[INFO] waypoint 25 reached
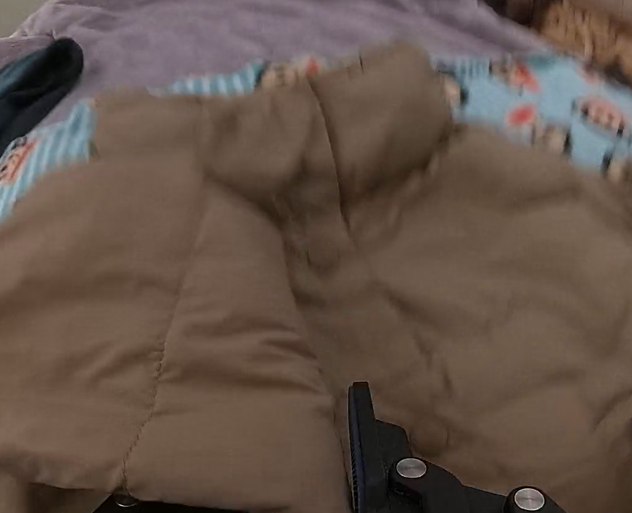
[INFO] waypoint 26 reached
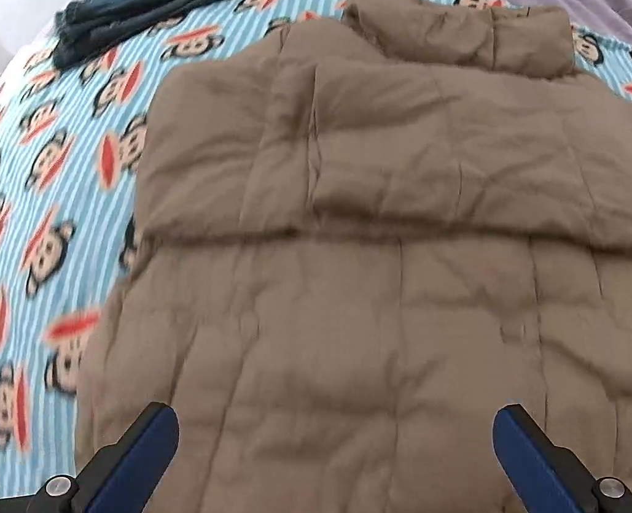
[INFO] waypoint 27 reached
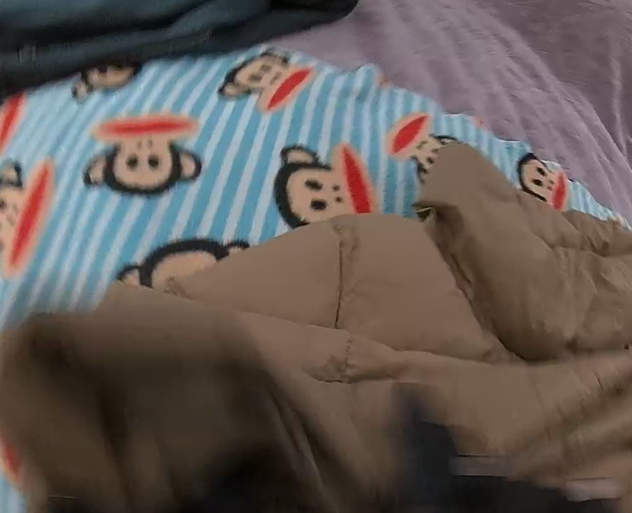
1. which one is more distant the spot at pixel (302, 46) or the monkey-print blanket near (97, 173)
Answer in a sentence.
The spot at pixel (302, 46) is deeper.
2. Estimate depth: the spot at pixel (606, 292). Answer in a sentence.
Its depth is about 22.4 cm.
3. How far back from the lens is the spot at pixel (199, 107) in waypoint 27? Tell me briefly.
Around 25.7 cm.
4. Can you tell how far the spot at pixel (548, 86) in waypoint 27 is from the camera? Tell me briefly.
Looks like 46.4 cm.
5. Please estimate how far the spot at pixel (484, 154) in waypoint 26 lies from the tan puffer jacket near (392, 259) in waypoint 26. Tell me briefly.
~9.6 cm
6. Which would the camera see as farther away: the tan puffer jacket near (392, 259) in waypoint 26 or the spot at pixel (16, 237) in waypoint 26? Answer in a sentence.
The spot at pixel (16, 237) in waypoint 26 is the farther one.
